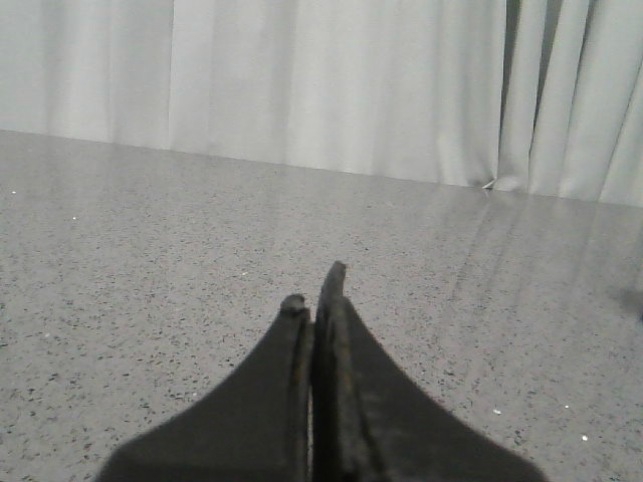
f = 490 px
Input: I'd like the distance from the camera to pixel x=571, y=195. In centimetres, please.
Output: 81.8
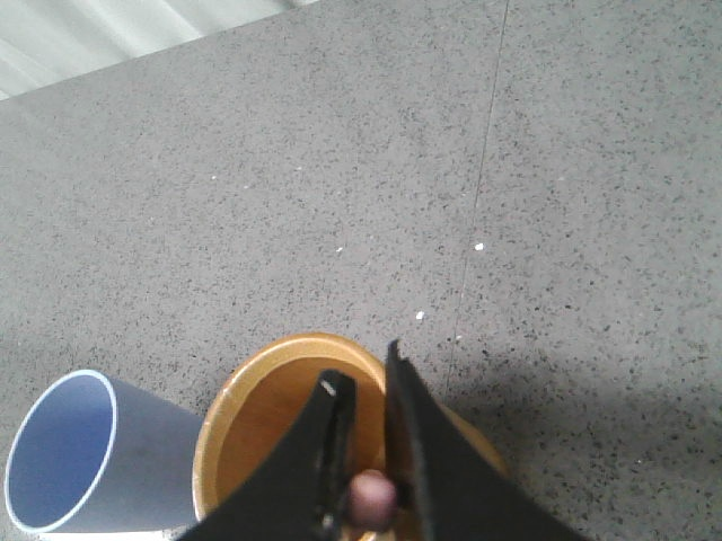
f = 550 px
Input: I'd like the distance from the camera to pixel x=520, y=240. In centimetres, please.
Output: 32.8
